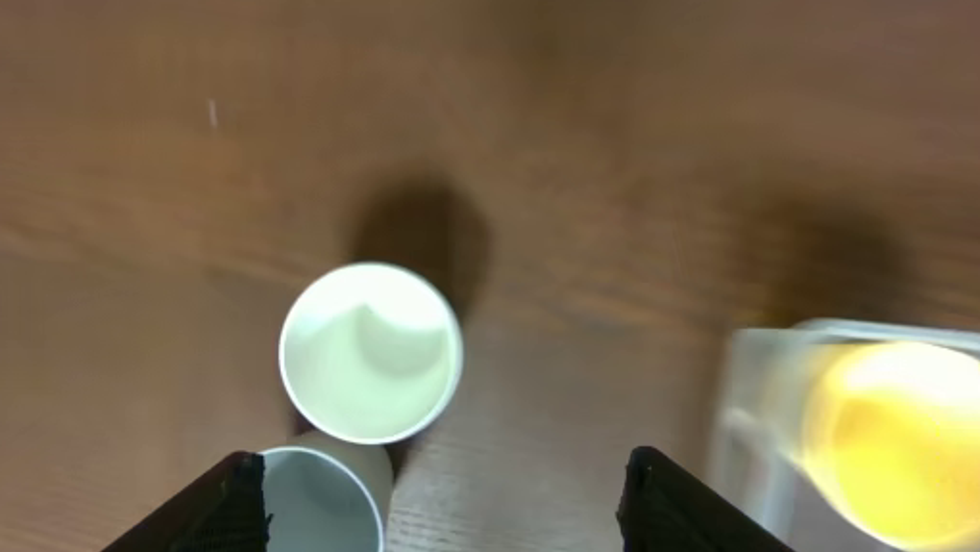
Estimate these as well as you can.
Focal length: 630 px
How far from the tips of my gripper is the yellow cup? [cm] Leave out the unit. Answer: 23.9
